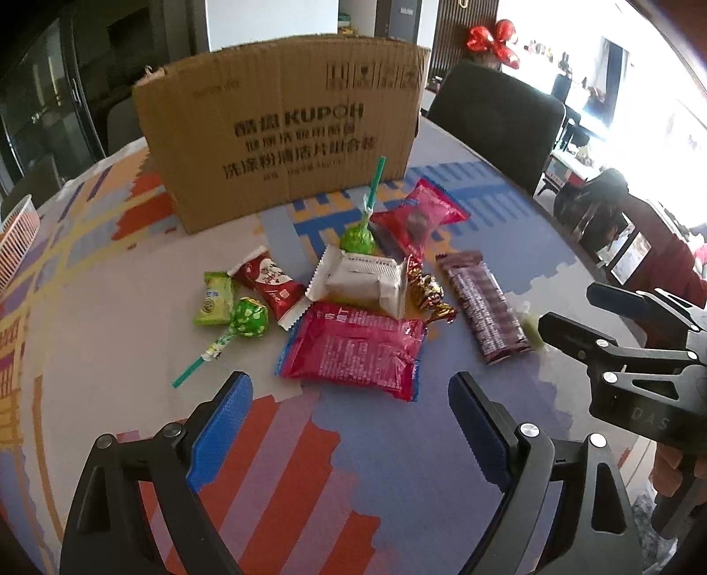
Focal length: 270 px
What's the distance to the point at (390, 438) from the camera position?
Approximately 13.9 cm.
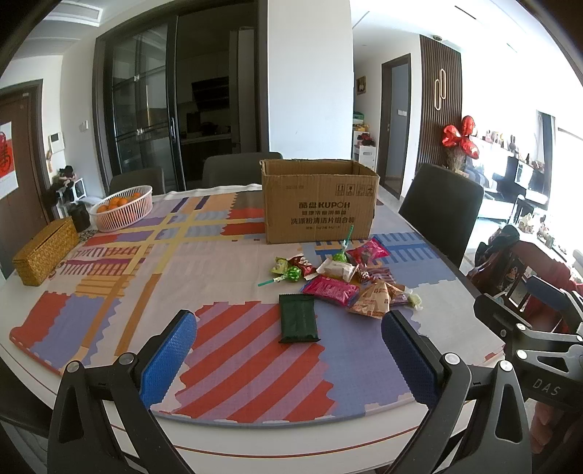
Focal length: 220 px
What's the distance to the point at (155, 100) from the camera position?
Approximately 127.8 cm.
